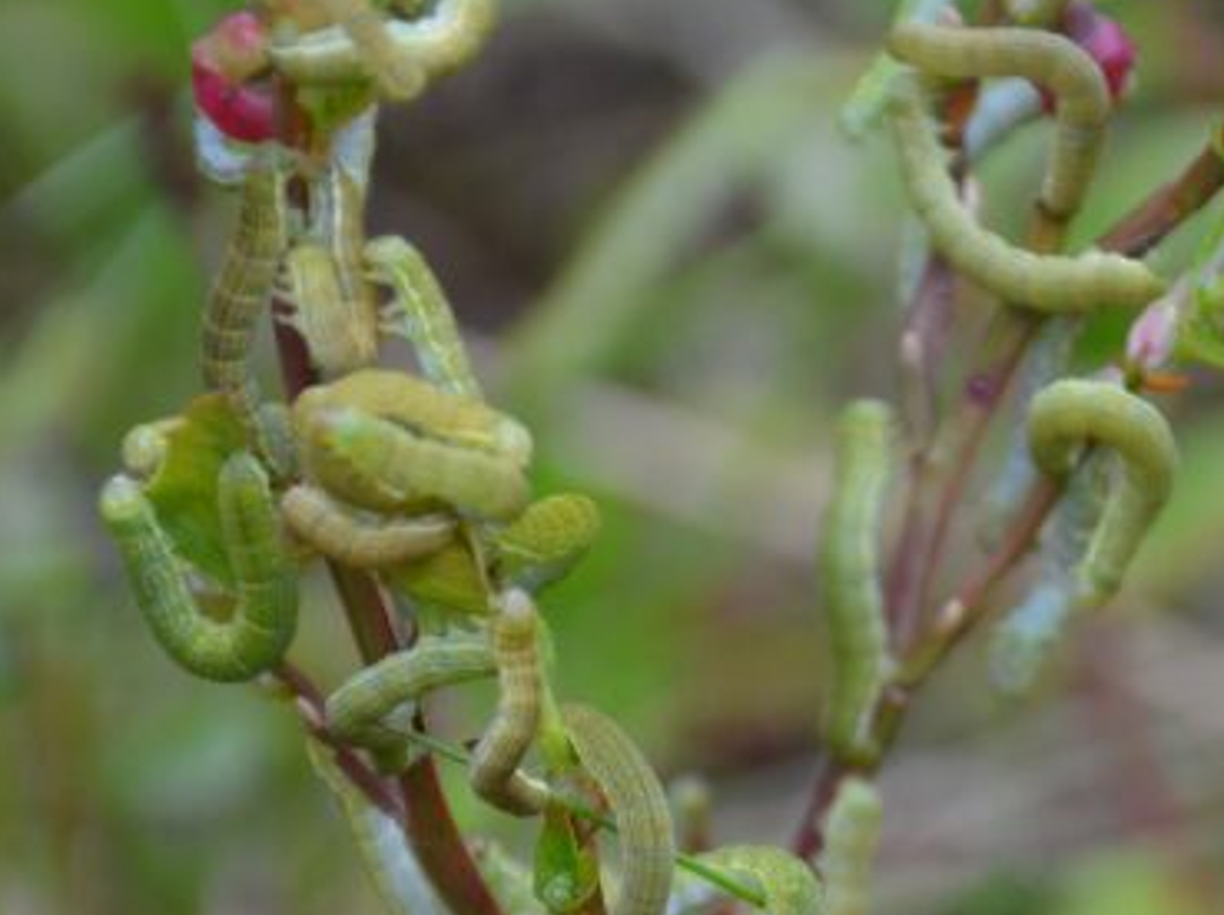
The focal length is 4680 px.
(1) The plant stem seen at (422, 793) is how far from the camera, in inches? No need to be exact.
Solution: 10 inches
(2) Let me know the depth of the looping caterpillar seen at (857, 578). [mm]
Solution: 264 millimetres
